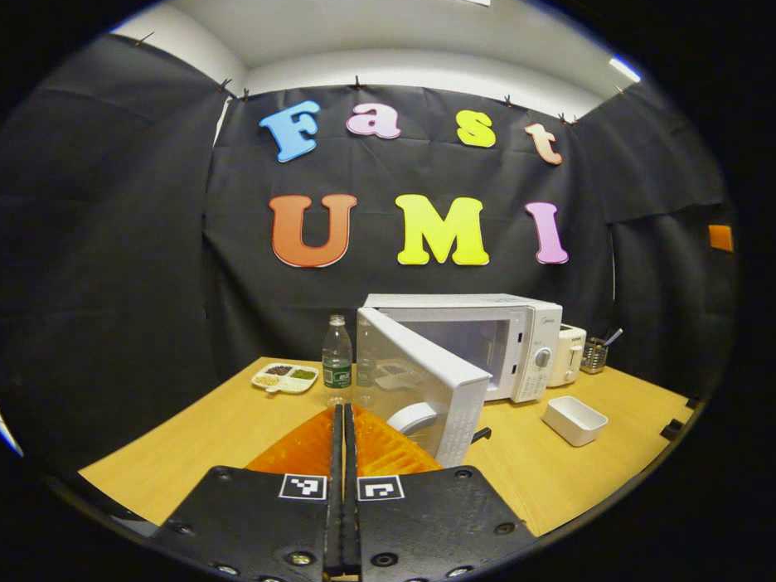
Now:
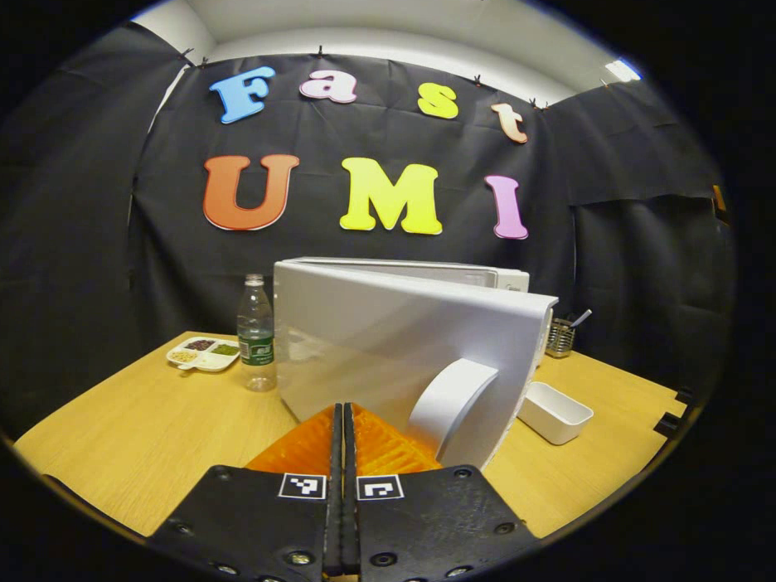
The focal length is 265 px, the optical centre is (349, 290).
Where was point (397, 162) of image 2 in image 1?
[445, 196]
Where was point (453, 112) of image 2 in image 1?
[491, 139]
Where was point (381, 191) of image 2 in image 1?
[433, 227]
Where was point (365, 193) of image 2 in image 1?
[418, 229]
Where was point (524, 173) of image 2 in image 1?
[561, 195]
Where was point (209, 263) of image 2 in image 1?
[281, 296]
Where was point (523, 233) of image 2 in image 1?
[563, 257]
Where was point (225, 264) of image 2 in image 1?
[296, 297]
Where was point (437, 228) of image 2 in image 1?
[484, 259]
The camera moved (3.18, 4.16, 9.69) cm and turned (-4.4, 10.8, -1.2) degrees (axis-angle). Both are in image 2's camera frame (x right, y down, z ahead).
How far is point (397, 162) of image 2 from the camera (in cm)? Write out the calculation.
In image 1: (445, 196)
Lens distortion: too large to triangulate
Estimated depth ≈ 79.1 cm
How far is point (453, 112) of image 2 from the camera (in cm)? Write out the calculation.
In image 1: (491, 139)
Lens distortion: too large to triangulate
Estimated depth ≈ 80.1 cm
